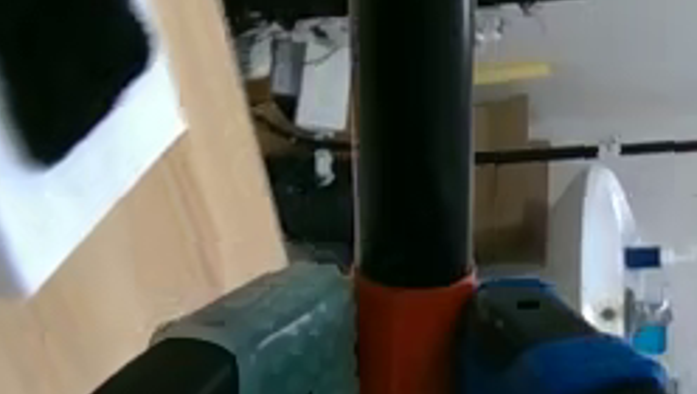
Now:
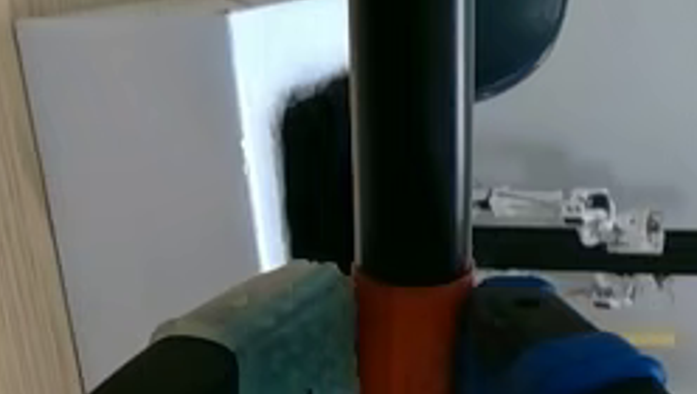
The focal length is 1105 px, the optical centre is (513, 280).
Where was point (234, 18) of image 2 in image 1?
out of view
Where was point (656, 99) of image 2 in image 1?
out of view
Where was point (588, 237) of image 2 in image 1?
out of view
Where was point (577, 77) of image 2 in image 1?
out of view
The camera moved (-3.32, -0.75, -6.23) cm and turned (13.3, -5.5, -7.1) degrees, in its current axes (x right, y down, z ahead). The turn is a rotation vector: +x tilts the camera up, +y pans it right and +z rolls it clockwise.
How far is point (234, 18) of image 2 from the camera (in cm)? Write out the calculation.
Same point in image 1: out of view, so can't triangulate
Estimated depth: about 31.9 cm
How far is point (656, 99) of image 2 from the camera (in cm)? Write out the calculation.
Same point in image 1: out of view, so can't triangulate
Estimated depth: about 184.2 cm
